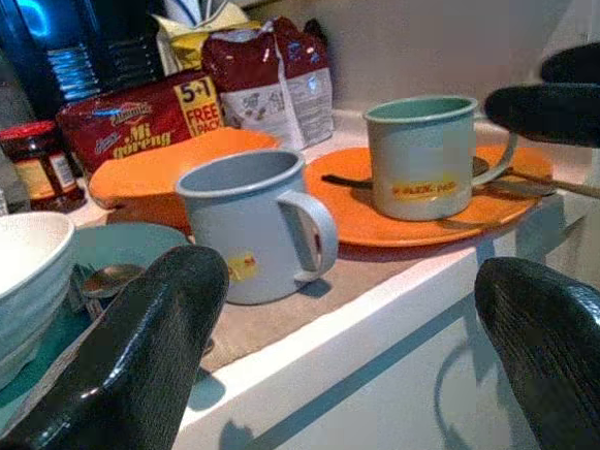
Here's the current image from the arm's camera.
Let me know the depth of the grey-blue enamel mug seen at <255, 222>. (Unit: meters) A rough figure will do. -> Around 0.25 m.
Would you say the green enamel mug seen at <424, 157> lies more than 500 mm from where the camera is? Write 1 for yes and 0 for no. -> 0
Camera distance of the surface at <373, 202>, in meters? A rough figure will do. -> Somewhere near 0.37 m.
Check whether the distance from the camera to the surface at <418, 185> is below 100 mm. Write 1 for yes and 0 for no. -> 0
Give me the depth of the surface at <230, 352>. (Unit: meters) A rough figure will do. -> The depth is 0.24 m.
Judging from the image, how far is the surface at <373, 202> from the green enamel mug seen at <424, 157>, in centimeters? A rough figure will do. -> The distance is about 8 cm.
